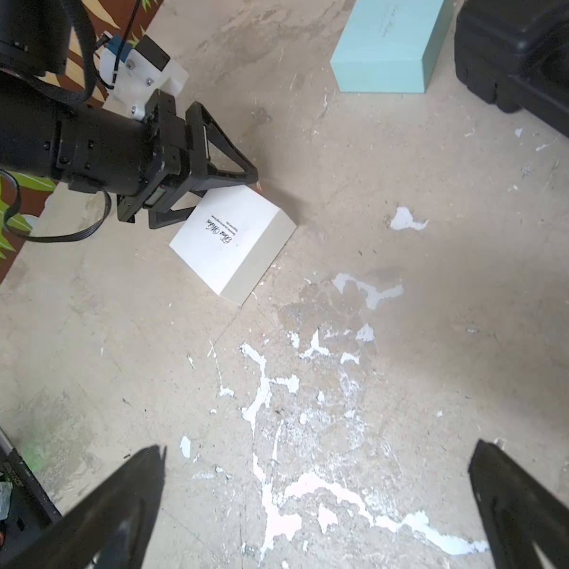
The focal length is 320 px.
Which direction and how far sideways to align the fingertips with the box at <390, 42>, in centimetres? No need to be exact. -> right by 7cm
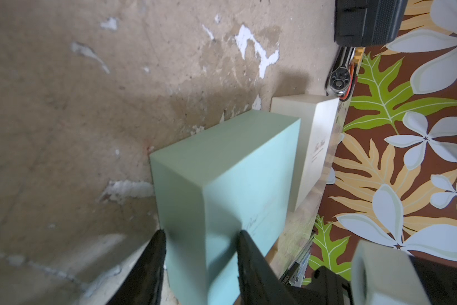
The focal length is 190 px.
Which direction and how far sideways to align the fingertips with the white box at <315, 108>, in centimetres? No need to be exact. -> right by 9cm
